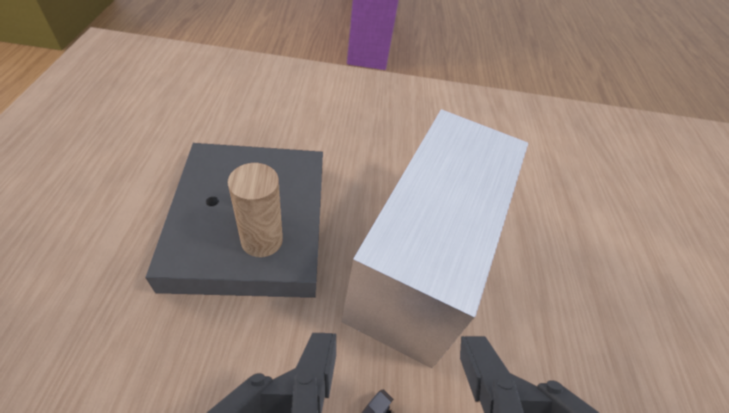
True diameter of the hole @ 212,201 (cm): 0.9
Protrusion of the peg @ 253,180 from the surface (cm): 5.5
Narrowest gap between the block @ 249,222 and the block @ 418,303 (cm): 2.1
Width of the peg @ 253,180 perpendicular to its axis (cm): 2.5
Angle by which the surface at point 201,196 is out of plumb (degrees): 89
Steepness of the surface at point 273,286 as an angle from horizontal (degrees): 90
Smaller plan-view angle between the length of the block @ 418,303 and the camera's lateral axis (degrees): 65
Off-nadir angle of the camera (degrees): 39
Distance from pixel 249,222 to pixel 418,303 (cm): 9.7
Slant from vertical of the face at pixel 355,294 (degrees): 0
